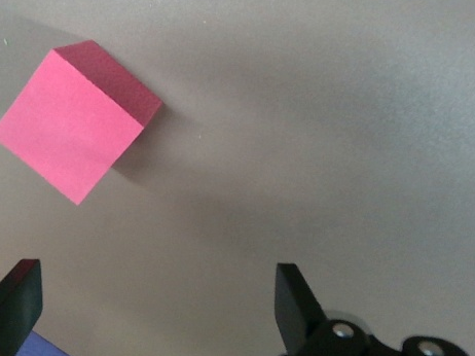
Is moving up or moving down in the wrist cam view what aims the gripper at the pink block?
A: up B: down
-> A
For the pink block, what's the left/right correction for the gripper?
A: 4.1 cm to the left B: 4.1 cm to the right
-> A
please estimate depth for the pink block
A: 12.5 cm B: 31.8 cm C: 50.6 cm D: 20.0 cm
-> D
